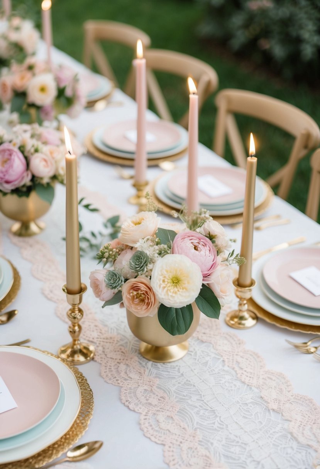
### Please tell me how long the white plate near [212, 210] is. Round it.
0.3 m end to end.

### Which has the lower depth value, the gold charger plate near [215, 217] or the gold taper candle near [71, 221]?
That would be the gold taper candle.

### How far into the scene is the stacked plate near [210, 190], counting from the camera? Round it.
About 2.2 m from the camera.

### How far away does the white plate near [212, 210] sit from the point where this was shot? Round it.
I'd estimate 2.1 m.

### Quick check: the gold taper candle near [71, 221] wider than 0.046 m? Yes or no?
No.

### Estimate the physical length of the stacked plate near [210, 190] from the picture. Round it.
About 0.3 m, I think.

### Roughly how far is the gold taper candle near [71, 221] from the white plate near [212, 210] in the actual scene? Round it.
approx 0.6 m

